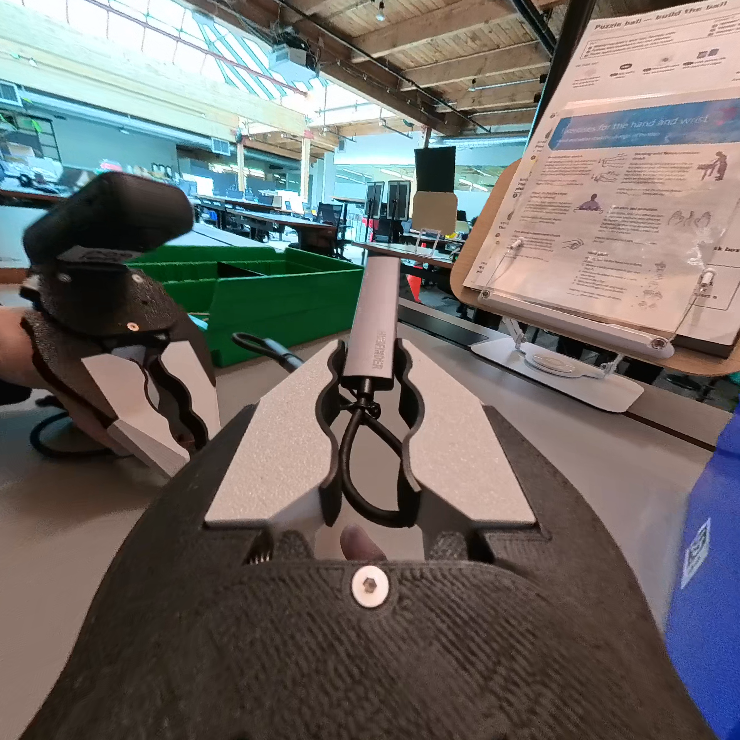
Operator: How far apart are the spot at pixel 47,90 and the spot at pixel 154,284 in real space, point to point?
(a) 698.2 cm (b) 374.2 cm
Robot: (a)
Operator: which is deeper the spot at pixel 15,148 or the spot at pixel 47,90
(a) the spot at pixel 47,90 (b) the spot at pixel 15,148
Robot: (a)
Operator: Can you see whether the spot at pixel 121,324 or the spot at pixel 607,424 is farther from the camera?
(a) the spot at pixel 607,424 (b) the spot at pixel 121,324
Robot: (a)
Operator: Quick one: depth of the spot at pixel 673,648?
(a) 40.8 cm (b) 9.0 cm (c) 24.6 cm (d) 14.9 cm
Robot: (d)
Operator: How far away does the spot at pixel 154,284 sit from the point where this was shot?
(a) 22.7 cm (b) 13.4 cm
Robot: (a)
Operator: Depth of the spot at pixel 414,558 from the viewer?
(a) 18.4 cm (b) 31.1 cm
Robot: (a)
Operator: What is the Euclidean distance between the spot at pixel 673,648 and the spot at pixel 414,558?
(a) 22.0 cm (b) 12.6 cm
Robot: (b)
Operator: How much is the distance from the spot at pixel 607,424 to the spot at pixel 15,148?
(a) 619.5 cm (b) 282.7 cm
Robot: (a)
